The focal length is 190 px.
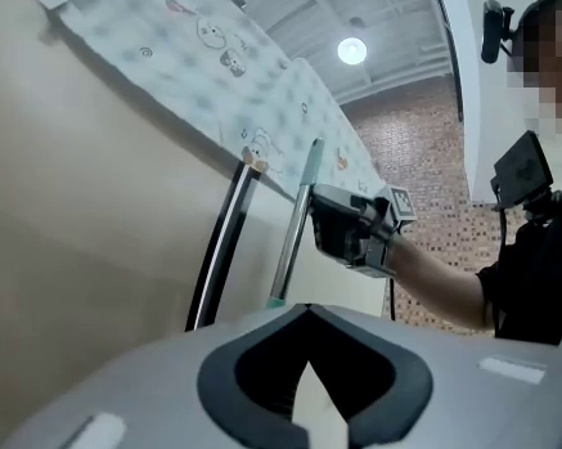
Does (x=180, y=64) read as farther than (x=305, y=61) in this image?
No

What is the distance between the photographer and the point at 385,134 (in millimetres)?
2950

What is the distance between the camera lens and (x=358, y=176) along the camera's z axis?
651 millimetres

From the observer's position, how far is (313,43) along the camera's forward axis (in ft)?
10.469

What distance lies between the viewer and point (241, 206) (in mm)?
340

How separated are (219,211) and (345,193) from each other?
20.6cm

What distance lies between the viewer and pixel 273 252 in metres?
0.385

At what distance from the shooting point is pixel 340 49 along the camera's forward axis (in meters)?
2.681

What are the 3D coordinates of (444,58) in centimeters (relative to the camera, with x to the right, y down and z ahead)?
(317.7, -332.5, 226.3)

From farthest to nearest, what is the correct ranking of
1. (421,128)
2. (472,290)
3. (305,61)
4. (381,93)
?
(381,93) → (421,128) → (305,61) → (472,290)

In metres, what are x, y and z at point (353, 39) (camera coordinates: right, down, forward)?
(1.181, -3.291, 2.431)

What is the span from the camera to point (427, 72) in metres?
2.637

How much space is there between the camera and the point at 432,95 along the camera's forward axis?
2.511 m

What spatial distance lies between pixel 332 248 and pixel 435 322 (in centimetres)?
227.9

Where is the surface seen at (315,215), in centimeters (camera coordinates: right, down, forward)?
(5.9, -1.5, 32.7)

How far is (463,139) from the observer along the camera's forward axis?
1966 millimetres

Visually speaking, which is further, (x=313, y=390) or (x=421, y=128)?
(x=421, y=128)

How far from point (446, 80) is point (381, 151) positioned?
2.188m

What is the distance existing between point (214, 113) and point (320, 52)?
190.24 inches

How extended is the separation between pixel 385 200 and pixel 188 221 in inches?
12.15

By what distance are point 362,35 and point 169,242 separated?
4.814 meters

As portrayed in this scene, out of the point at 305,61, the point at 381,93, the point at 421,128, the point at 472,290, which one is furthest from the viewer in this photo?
the point at 381,93

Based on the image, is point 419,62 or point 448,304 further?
point 419,62
